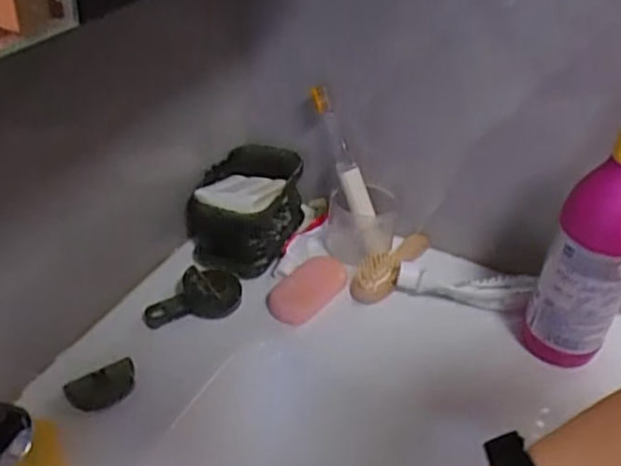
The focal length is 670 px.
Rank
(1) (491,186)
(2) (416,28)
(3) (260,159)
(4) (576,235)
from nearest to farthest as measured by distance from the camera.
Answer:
(4) (576,235) → (2) (416,28) → (1) (491,186) → (3) (260,159)

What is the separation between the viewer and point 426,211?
0.716 m

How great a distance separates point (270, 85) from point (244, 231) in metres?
0.153

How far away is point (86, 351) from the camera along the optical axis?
57.1 cm

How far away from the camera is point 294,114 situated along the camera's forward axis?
71.0cm

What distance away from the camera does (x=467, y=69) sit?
0.707 metres

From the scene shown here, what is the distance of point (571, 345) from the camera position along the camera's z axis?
0.592 meters

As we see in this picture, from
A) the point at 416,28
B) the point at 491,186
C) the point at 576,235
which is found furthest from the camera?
the point at 491,186

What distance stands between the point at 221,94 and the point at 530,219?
35.1cm

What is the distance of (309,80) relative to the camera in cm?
66.4

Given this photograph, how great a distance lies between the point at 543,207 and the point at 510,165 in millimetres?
67

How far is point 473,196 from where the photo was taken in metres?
0.697

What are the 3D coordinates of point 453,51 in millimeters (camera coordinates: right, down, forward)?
(146, -185, 678)

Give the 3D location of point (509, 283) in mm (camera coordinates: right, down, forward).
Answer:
(195, 49, 650)

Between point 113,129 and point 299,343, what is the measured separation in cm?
30.6

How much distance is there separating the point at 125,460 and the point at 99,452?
0.021 m

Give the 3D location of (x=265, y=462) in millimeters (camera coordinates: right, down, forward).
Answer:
(-38, 193, 563)

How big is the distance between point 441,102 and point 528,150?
0.427 feet

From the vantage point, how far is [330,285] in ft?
2.186

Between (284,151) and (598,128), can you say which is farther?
(284,151)

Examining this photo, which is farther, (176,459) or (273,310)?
(273,310)

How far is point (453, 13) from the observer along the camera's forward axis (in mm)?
617
